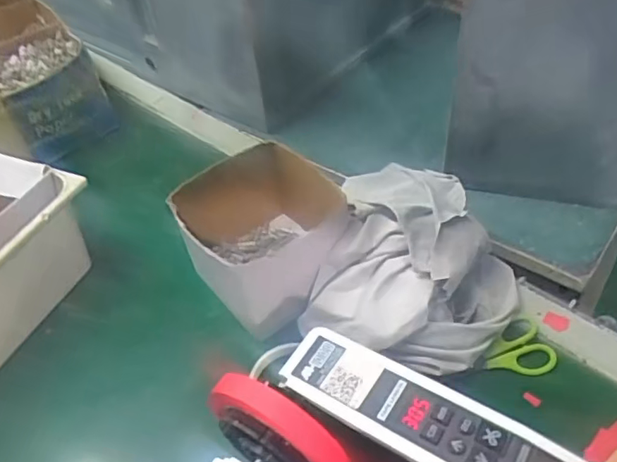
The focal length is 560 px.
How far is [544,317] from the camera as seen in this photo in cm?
54.7

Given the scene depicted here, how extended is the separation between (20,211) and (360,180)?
1.191 ft

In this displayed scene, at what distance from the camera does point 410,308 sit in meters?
0.500

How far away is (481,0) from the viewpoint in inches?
21.32

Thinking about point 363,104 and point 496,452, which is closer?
point 496,452

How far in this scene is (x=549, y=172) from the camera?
656mm

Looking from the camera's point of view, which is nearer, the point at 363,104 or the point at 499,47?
the point at 499,47

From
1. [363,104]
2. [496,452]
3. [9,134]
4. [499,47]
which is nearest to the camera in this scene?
[496,452]

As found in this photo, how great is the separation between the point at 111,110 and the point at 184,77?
0.124m

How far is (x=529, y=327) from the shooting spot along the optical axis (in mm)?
540

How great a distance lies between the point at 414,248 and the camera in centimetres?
50.4

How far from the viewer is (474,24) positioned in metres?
0.567

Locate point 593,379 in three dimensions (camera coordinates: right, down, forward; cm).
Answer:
(25.7, 13.4, 50.1)

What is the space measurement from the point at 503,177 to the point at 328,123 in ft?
0.915

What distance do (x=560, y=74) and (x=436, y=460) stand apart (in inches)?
17.02

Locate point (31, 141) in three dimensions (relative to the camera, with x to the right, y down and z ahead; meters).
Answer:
(-0.378, -0.123, 0.784)

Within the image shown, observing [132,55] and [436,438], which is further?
[132,55]

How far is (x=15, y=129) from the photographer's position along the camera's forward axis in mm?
758

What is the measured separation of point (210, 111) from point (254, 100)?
116mm

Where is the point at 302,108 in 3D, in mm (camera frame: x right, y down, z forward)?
(-9, -177, 814)

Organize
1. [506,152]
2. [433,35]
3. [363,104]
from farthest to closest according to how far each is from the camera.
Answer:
[433,35] > [363,104] > [506,152]

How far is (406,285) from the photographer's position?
19.96 inches

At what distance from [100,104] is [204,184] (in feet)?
1.025
